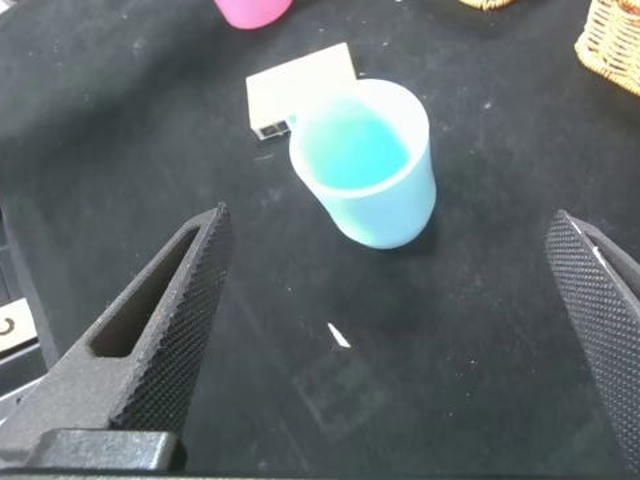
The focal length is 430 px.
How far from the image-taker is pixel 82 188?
1.444ft

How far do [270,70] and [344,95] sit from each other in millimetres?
196

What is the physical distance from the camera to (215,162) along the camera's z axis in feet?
1.301

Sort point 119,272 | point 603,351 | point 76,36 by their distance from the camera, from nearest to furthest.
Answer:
1. point 603,351
2. point 119,272
3. point 76,36

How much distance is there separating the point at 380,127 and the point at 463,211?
8.6 centimetres

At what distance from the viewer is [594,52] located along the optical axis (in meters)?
0.308

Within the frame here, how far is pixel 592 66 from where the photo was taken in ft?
1.011

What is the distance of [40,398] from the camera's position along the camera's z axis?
7.4 centimetres

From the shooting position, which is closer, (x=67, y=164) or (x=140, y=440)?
(x=140, y=440)

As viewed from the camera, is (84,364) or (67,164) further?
(67,164)

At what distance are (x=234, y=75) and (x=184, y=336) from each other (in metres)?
0.391

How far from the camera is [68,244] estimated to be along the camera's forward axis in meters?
0.416

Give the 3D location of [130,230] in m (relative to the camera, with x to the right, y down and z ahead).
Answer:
(-0.167, -0.009, 0.397)

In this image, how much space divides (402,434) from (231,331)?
14.2cm

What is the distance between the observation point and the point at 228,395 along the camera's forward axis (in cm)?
30.5

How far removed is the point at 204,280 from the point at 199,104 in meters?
0.367

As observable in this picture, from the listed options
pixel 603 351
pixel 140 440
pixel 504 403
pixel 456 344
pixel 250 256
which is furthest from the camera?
pixel 250 256

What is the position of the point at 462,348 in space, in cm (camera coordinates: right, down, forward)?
(8.9, 6.8, 26.4)

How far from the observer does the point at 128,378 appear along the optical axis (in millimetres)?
77

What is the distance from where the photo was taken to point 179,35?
49.3cm

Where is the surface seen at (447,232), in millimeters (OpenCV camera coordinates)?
(90, -5, 298)

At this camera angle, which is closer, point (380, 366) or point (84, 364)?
point (84, 364)
